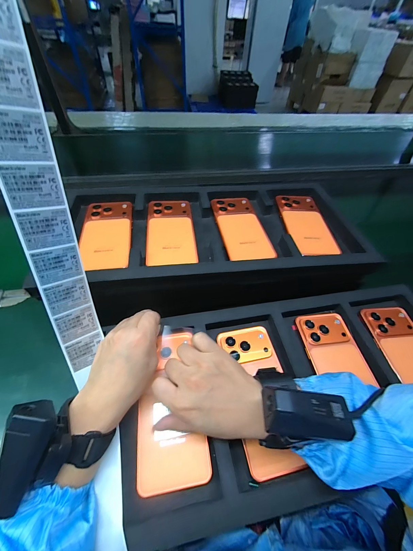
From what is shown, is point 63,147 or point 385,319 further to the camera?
point 63,147

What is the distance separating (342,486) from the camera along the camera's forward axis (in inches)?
7.72

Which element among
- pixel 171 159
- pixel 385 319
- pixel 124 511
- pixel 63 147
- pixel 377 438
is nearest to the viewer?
pixel 377 438

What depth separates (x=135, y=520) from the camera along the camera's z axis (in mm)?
202

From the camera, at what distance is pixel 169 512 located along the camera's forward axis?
0.683 feet

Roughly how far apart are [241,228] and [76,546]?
1.263ft

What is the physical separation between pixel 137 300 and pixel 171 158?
260.3cm

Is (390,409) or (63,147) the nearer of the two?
(390,409)

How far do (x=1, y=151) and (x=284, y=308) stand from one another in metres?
0.362

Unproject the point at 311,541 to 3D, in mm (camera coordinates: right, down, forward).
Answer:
(153, 385, 326)

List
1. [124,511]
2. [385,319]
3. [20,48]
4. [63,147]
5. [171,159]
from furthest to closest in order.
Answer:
[171,159], [63,147], [385,319], [124,511], [20,48]

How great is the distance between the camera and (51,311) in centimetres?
23.8

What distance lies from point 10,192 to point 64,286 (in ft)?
0.318

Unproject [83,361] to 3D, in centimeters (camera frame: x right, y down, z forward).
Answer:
(-14.7, 10.2, 26.8)

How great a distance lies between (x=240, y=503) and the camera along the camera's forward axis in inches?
8.39

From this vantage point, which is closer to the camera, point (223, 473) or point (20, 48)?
point (20, 48)

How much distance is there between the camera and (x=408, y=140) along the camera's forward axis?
1312 mm

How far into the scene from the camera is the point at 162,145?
2421mm

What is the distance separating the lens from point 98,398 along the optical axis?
0.218m

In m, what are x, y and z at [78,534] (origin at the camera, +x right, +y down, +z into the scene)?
(-0.100, 0.202, 0.176)

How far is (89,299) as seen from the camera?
0.263m

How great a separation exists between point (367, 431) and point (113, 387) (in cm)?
23.0

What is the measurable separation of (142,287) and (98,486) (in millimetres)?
205
